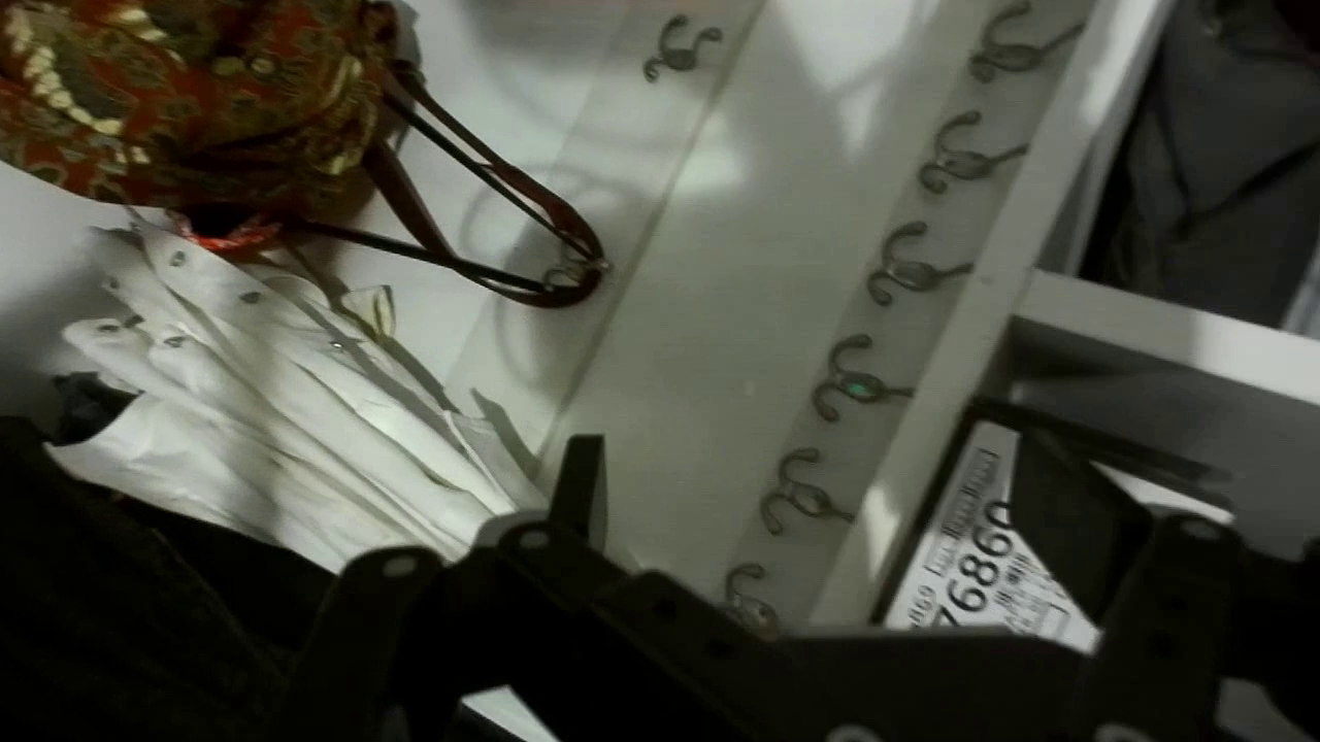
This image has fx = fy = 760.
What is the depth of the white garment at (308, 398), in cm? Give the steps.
Real size ≈ 21.4 cm
Edge pixels: (257, 537), (339, 314)
Size in pixels = √((339 - 257)² + (537 - 314)²) = 238 px
Distance = focal length · real size / size in pixels = 760 · 21.4 / 238 = 68.3 cm
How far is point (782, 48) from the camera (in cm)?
70.5
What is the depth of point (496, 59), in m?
0.848
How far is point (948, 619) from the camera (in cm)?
23.9
